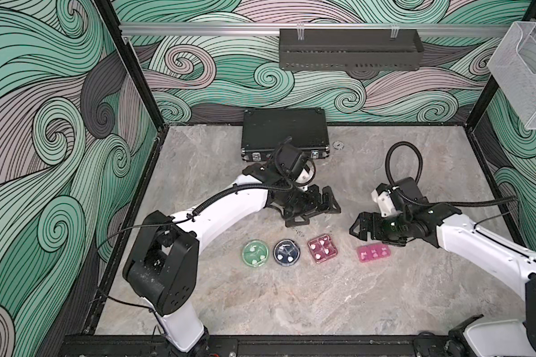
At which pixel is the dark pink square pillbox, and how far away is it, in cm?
(322, 248), 91.1 cm
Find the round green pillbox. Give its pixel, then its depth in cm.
(255, 252), 90.3 cm
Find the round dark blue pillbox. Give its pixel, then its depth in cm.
(285, 252), 90.4 cm
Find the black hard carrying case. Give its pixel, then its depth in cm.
(303, 131), 115.4 cm
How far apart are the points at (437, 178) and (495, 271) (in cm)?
59.4
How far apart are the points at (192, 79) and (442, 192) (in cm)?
92.0
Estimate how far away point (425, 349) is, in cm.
75.1
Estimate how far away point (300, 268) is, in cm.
88.8
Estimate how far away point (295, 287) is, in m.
0.856
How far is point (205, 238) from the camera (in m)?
0.499
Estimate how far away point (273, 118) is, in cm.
119.9
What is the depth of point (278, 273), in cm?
87.8
